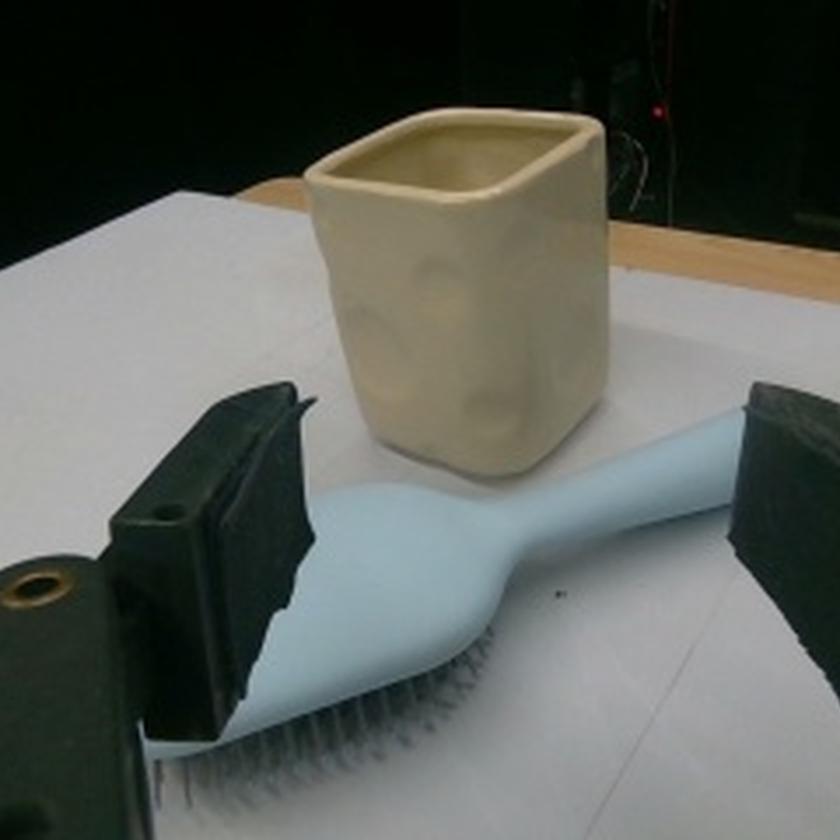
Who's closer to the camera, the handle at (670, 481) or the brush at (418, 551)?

The brush is nearer.

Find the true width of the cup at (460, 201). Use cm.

Around 10 centimeters, I'd say.

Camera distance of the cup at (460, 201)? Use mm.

About 208 millimeters.

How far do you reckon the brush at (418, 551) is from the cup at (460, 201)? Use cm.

Close to 10 centimeters.

